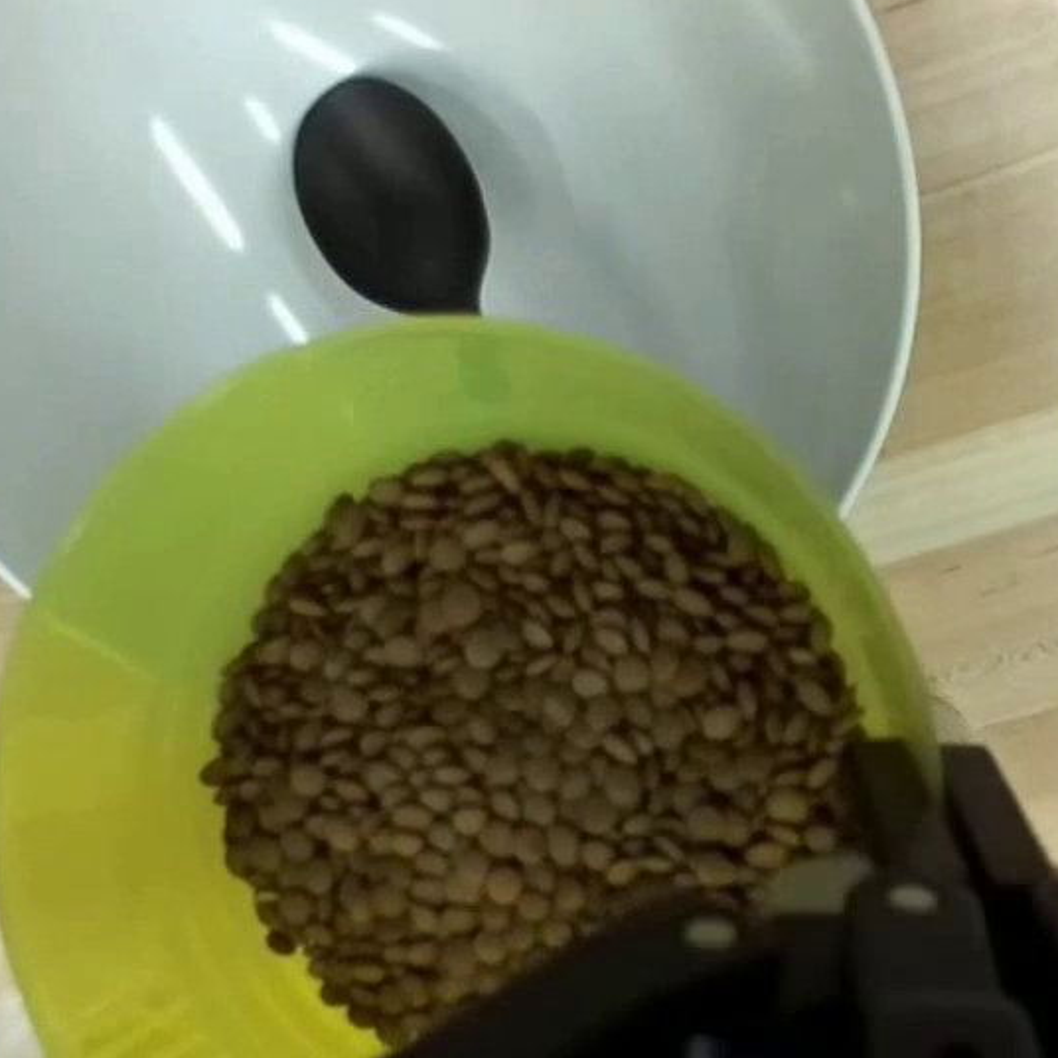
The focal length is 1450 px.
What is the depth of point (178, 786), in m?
0.211
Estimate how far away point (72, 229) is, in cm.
26.7
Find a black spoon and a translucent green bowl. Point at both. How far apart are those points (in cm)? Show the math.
Black spoon: at (391, 194), depth ≈ 27.7 cm
Translucent green bowl: at (89, 774), depth ≈ 19.8 cm
Difference in the image plane ≈ 11.0 cm
Depth difference = 27.7 - 19.8 = 7.9 cm
Total distance = √(difference in the image plane² + depth difference²) = √(11.0² + 7.9²) = 13.5 cm
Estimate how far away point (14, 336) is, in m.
0.262
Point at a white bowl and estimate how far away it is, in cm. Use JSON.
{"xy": [38, 241], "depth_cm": 26.2}
